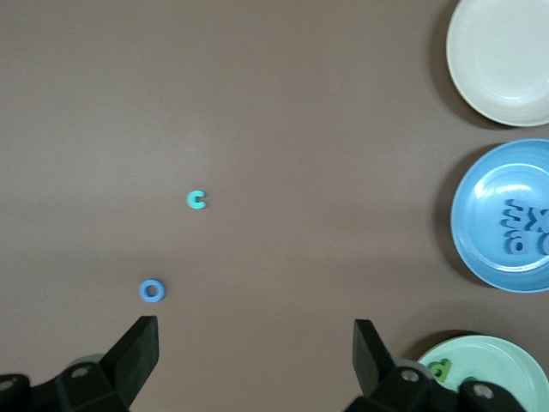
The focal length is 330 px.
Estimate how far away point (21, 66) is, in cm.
44.7
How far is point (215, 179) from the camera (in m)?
0.453
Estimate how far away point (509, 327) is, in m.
0.458
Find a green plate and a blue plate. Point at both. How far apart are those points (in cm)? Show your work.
Green plate: pixel (492, 360), depth ≈ 45.4 cm
Blue plate: pixel (500, 215), depth ≈ 44.2 cm
Offset across the image ≈ 20.0 cm
Depth offset = 45.4 - 44.2 = 1.2 cm
Total distance = sqrt(offset across the image^2 + depth offset^2) = sqrt(20.0^2 + 1.2^2) = 20.0 cm
